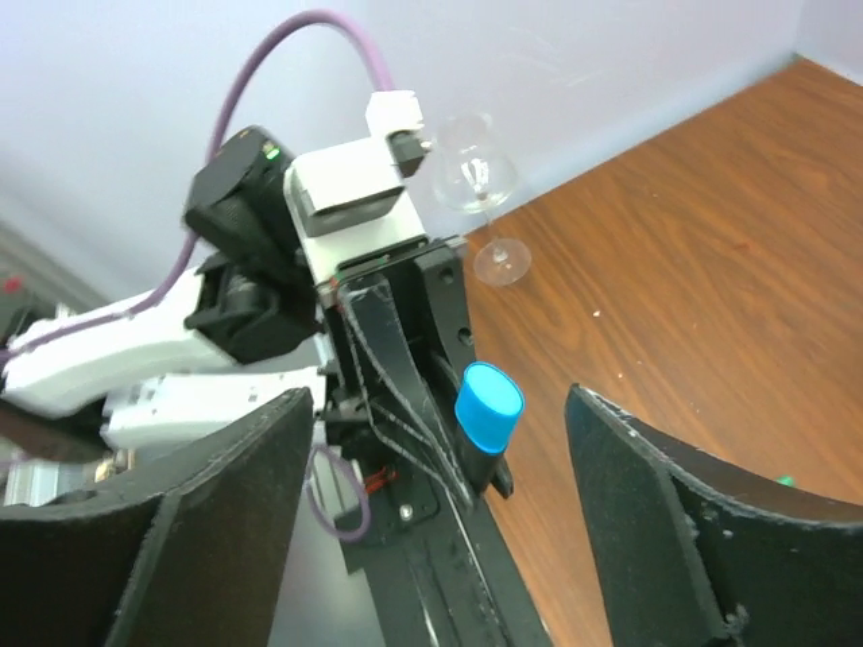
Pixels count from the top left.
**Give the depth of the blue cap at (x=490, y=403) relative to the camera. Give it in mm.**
The camera is 192mm from the blue cap at (x=490, y=403).

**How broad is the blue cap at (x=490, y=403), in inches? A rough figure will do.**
1in, roughly.

